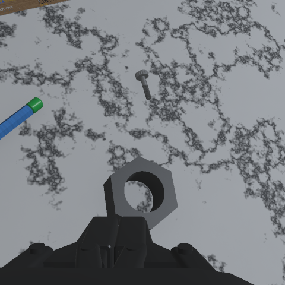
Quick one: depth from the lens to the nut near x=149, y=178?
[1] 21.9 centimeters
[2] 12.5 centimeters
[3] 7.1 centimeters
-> [1] 21.9 centimeters
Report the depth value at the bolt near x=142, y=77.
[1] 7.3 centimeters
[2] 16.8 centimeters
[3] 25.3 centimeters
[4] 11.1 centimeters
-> [3] 25.3 centimeters
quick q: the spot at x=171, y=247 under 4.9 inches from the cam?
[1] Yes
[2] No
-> [2] No
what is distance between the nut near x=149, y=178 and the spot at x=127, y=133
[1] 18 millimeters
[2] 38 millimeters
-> [2] 38 millimeters
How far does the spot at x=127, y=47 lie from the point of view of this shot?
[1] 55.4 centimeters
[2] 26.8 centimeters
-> [2] 26.8 centimeters
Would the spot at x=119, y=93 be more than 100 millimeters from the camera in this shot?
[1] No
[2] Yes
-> [2] Yes
